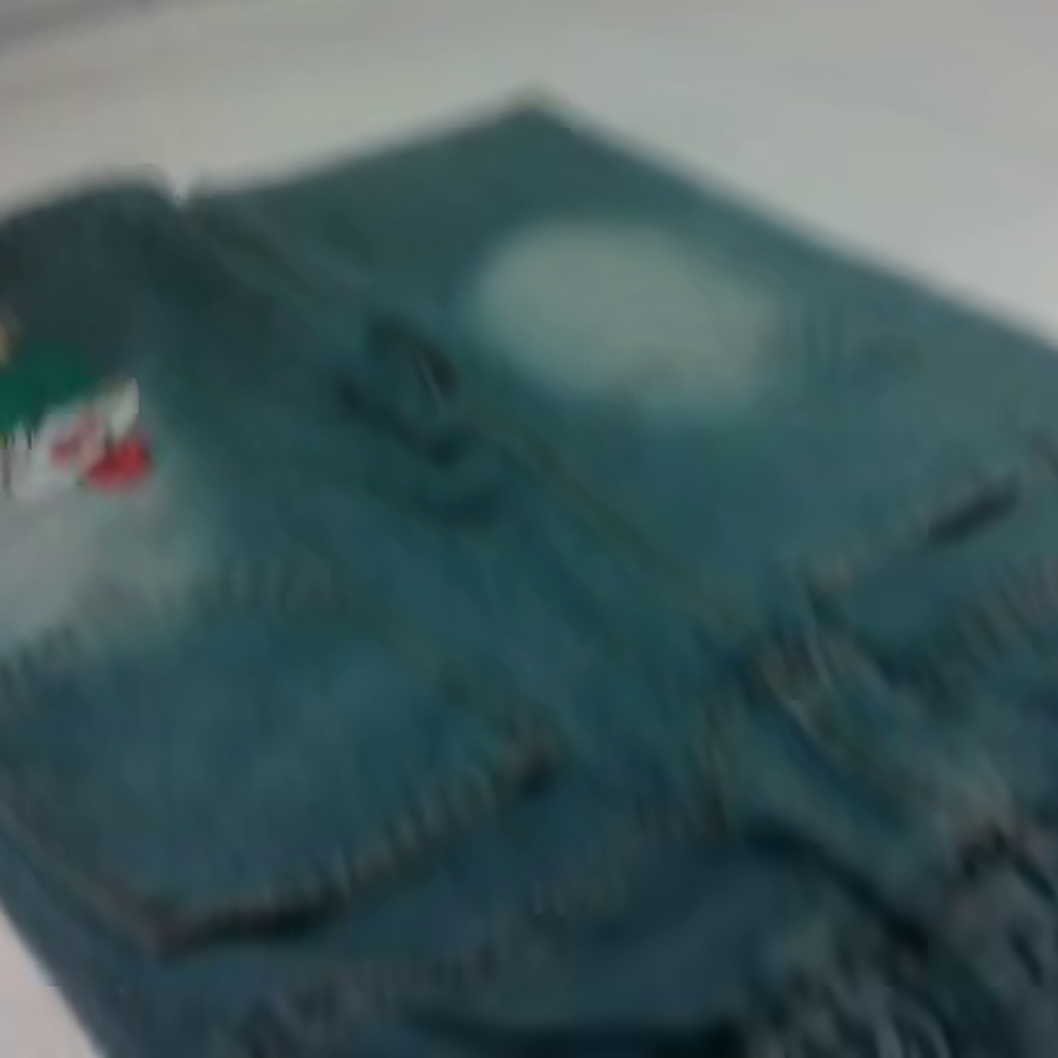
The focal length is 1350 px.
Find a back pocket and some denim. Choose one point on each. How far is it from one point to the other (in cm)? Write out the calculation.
Back pocket: at (242, 754), depth ≈ 35.8 cm
Denim: at (482, 598), depth ≈ 39.7 cm
Gap across the image ≈ 7.3 cm
Depth gap = 39.7 - 35.8 = 3.9 cm
Straight-line distance = √(gap across the image² + depth gap²) = √(7.3² + 3.9²) = 8.3 cm
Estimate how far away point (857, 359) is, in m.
0.471
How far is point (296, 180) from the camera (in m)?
0.641
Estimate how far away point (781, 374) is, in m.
0.470
